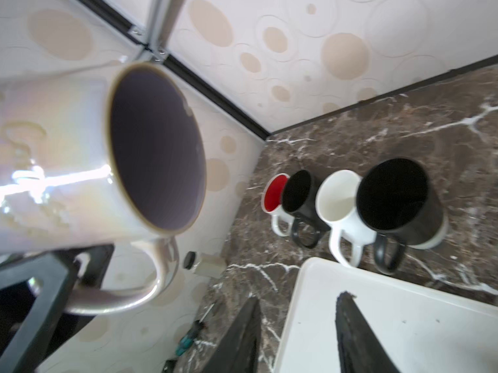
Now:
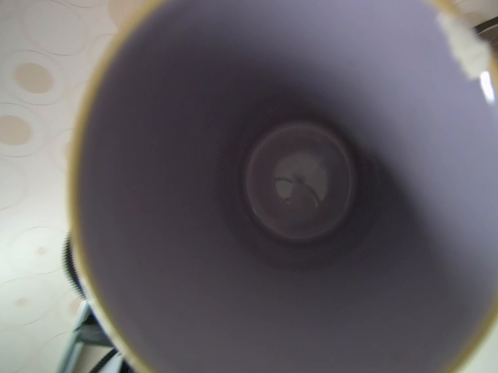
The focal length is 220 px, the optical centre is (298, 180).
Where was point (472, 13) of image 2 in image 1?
[368, 89]
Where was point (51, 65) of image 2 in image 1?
out of view
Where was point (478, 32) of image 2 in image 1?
[372, 102]
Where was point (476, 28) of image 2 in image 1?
[371, 99]
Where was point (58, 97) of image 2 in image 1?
out of view
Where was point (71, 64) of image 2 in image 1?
out of view
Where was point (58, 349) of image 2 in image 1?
out of view
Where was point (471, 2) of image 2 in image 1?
[366, 81]
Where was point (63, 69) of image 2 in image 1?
out of view
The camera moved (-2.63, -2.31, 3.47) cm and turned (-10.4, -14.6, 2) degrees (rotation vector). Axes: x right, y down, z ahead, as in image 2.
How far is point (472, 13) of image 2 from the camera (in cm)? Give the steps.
Same point in image 1: (368, 89)
Lens distortion: small, but non-square pixels can throw off triangulation
Estimated depth ≈ 38.0 cm
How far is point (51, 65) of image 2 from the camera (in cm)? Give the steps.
Same point in image 1: out of view, so can't triangulate
Estimated depth ≈ 48.2 cm
